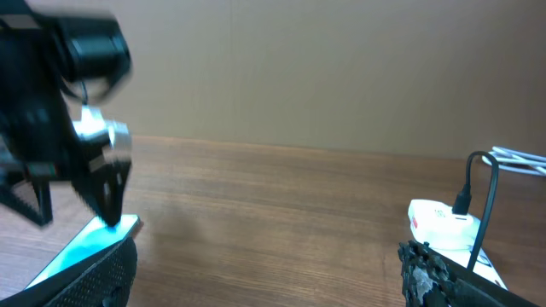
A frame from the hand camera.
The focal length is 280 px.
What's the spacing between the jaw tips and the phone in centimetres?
35.7 cm.
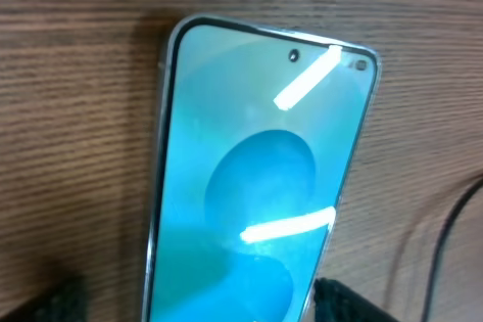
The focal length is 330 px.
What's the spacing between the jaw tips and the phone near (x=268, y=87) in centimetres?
6.1 cm.
